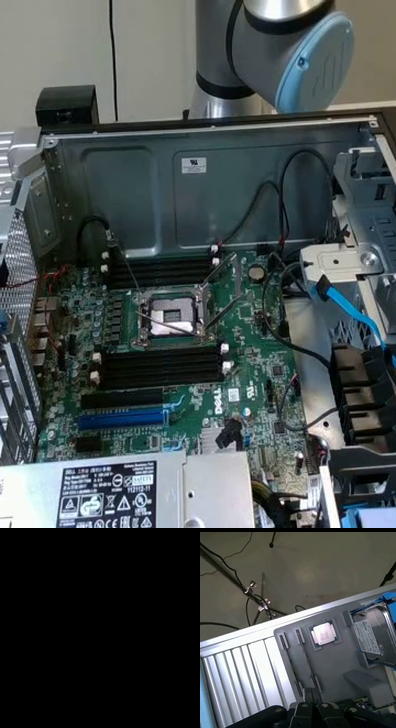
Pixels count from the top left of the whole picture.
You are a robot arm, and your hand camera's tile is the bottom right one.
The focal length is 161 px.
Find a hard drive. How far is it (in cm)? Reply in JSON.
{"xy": [373, 636], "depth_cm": 26.7}
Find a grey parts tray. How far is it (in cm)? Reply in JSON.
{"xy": [339, 659], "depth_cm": 35.9}
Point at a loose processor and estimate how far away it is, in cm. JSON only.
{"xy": [322, 633], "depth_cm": 34.8}
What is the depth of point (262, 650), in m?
0.367
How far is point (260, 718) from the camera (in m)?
0.091
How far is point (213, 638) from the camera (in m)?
0.364
